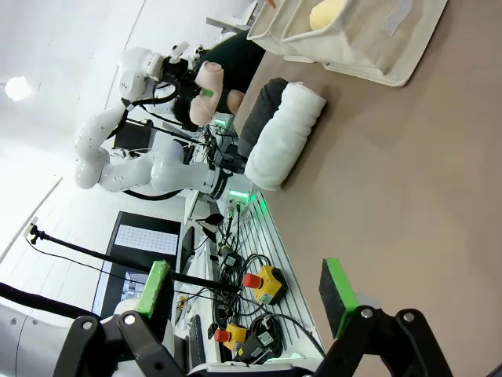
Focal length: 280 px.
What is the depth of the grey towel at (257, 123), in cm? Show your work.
True span ≈ 21.7 cm
Edges: (242, 155), (279, 78)
Apparent span = √((279 − 242)² + (155 − 78)²) = 85 px
Depth = focal length × true span ÷ apparent span = 280 × 21.7 ÷ 85 = 71.5 cm
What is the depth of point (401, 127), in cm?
31.7
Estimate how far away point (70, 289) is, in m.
2.494
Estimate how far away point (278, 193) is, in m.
0.591
